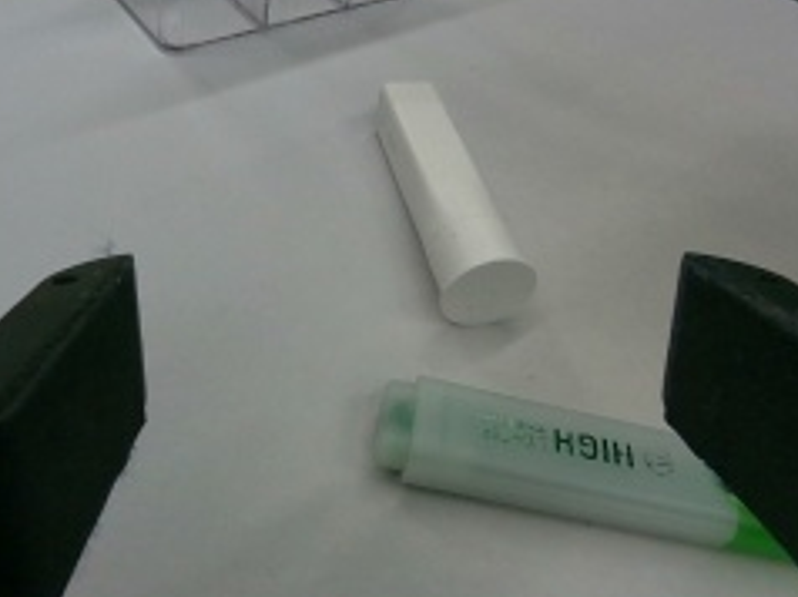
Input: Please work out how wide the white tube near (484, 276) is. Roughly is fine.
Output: Around 22 millimetres, I'd say.
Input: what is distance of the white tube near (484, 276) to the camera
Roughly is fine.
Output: It's roughly 191 millimetres from the lens.
